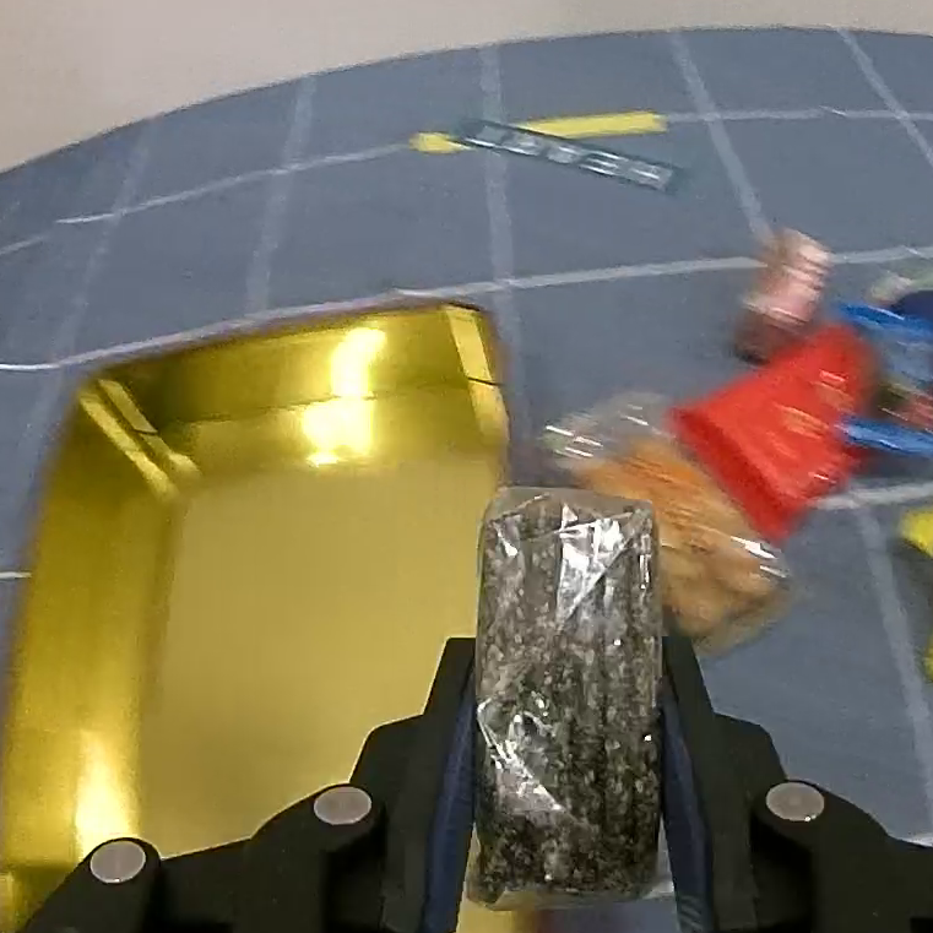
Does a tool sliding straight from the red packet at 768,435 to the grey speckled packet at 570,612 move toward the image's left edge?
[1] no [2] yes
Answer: 2
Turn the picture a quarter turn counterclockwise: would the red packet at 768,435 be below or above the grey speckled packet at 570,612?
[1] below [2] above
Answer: 2
